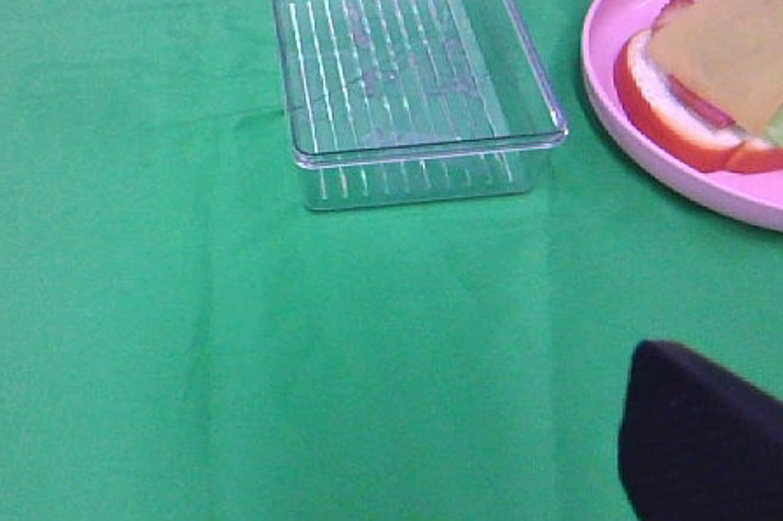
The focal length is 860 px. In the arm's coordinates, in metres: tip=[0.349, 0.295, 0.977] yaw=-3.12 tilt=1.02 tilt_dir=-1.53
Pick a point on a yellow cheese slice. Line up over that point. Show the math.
Yellow cheese slice: pixel (747, 44)
Going straight down, the gripper lands: below the image
Error right in the image ≈ 0.235 m
Error up in the image ≈ 0.279 m
Image right, in the arm's axes = (cos(yaw), sin(yaw)) = (cos(-3.12), sin(-3.12)) = (-1.000, -0.022)
Image up, in the arm's axes = (-sin(yaw), cos(yaw)) = (0.022, -1.000)
Move = error right × image right + error up × image up = 0.235 × (-1.000, -0.022) + 0.279 × (0.022, -1.000) = (-0.229, -0.284) m
New position = tip + move = (0.349, 0.295) + (-0.229, -0.284) = (0.120, 0.011) m
Length of the move = √((-0.229)² + (-0.284)²) = 0.365 m
Lined up before moving (within 0.02 m)? 0.365 ≥ 0.02, so no
